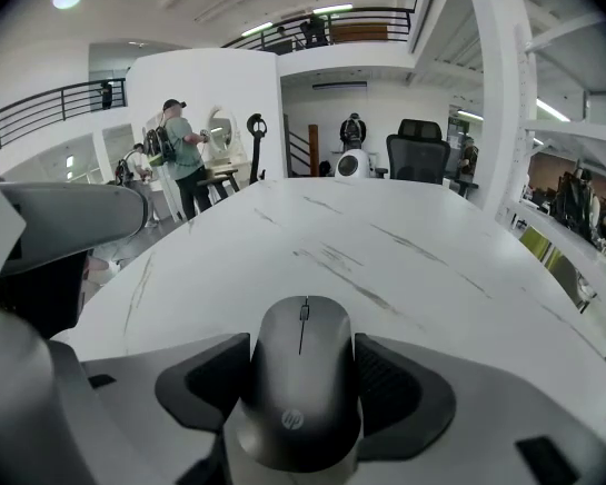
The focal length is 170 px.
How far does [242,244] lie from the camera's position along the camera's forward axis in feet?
0.768

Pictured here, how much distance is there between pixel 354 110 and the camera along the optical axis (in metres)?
3.170

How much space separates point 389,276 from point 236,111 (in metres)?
2.460

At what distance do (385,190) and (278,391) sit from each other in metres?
0.478

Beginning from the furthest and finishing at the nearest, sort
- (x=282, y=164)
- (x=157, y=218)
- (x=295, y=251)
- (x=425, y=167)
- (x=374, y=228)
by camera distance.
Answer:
(x=157, y=218) → (x=282, y=164) → (x=425, y=167) → (x=374, y=228) → (x=295, y=251)

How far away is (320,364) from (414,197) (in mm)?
440

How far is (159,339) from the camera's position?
10.6 cm

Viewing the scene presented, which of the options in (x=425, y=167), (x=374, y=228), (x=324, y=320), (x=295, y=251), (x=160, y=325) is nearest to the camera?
(x=324, y=320)

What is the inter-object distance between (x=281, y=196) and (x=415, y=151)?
4.127 feet

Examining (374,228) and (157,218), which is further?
(157,218)

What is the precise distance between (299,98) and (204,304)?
4748 mm

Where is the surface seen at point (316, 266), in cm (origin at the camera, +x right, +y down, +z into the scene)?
(1.5, 2.6, 18.0)

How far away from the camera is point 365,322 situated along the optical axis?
0.118m

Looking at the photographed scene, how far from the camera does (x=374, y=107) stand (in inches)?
118.13

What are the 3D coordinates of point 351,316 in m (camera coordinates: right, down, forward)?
(0.039, 0.059, 0.124)

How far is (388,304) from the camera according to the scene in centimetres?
12.9

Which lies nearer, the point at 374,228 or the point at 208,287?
the point at 208,287

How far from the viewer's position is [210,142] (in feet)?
6.465

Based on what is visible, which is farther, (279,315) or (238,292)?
(238,292)

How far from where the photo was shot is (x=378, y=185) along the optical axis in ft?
1.552

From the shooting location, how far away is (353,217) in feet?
0.924

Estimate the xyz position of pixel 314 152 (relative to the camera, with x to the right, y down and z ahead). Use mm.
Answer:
(208, -1668, 2946)

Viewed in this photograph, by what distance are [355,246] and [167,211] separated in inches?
144.23
